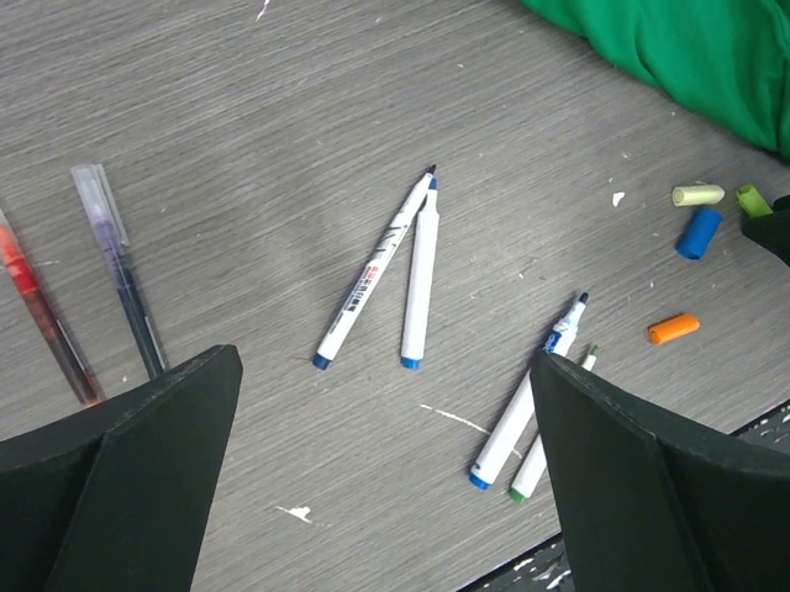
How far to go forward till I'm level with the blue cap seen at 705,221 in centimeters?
18

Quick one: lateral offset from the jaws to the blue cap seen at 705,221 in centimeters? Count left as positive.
-21

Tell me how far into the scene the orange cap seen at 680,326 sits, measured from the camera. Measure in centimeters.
35

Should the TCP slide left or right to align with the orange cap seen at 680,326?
right

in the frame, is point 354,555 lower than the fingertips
yes

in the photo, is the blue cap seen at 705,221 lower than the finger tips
no

